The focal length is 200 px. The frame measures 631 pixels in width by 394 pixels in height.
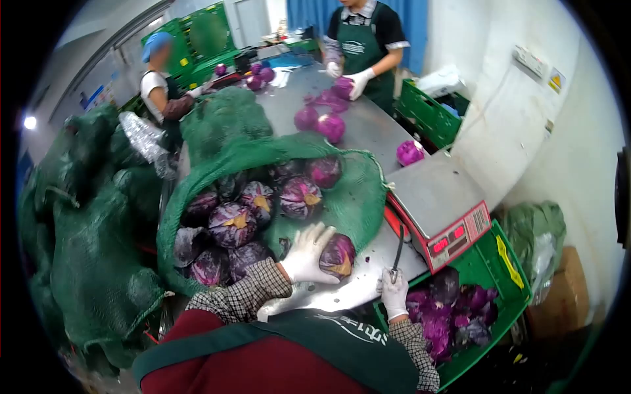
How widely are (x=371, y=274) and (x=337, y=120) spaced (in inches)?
22.12

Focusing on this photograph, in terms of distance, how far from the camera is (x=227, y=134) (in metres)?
0.707

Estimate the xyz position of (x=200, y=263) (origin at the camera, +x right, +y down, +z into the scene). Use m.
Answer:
(-0.312, 0.167, 0.428)

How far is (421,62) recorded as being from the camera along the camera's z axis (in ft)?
4.420

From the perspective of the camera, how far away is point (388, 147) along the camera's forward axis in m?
1.175

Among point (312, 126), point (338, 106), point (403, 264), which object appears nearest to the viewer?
point (403, 264)

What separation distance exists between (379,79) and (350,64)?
20.0cm

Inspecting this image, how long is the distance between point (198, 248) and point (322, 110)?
0.770 metres

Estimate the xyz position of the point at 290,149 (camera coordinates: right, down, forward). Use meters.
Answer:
(-0.103, -0.154, 0.619)

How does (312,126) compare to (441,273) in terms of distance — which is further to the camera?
(312,126)

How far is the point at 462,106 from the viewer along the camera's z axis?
42.82 inches

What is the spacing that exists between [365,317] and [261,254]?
12.49 inches

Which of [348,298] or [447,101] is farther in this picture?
[447,101]

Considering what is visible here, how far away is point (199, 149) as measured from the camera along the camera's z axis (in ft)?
2.113

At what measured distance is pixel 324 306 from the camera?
473 millimetres

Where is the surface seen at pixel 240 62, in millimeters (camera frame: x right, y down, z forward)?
(-759, -1262, 1434)

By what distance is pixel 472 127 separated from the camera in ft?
2.912

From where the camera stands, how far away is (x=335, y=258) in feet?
1.389

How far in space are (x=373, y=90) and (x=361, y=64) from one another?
0.179m

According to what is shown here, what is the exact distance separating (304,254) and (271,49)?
1.790m

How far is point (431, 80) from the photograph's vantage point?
117.3cm

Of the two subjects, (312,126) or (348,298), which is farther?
(312,126)

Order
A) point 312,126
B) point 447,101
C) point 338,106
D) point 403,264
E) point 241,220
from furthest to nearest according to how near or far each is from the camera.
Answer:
point 447,101
point 338,106
point 312,126
point 403,264
point 241,220
